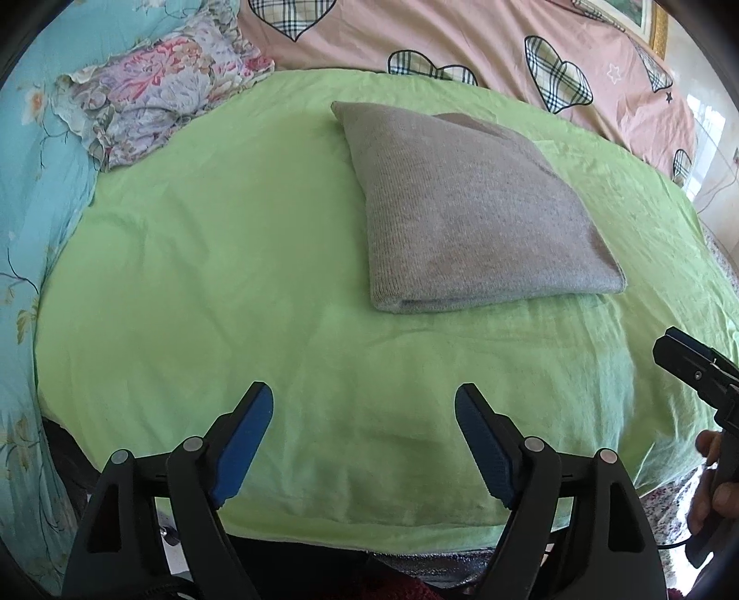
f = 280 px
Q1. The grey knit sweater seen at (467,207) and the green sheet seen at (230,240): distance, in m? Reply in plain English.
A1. The grey knit sweater seen at (467,207) and the green sheet seen at (230,240) are 0.17 metres apart.

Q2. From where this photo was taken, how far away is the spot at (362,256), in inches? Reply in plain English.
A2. Relative to the camera, the spot at (362,256) sits at a depth of 8 inches.

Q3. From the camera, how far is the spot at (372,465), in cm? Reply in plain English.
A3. The spot at (372,465) appears at a camera distance of 12 centimetres.

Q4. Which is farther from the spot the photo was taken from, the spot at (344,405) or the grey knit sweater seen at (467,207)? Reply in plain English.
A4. Of the spot at (344,405) and the grey knit sweater seen at (467,207), the camera is farther from the grey knit sweater seen at (467,207).

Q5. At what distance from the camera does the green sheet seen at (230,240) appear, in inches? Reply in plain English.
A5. The green sheet seen at (230,240) appears at a camera distance of 8 inches.

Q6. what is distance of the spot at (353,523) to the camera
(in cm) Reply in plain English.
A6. The distance from the camera to the spot at (353,523) is 11 centimetres.

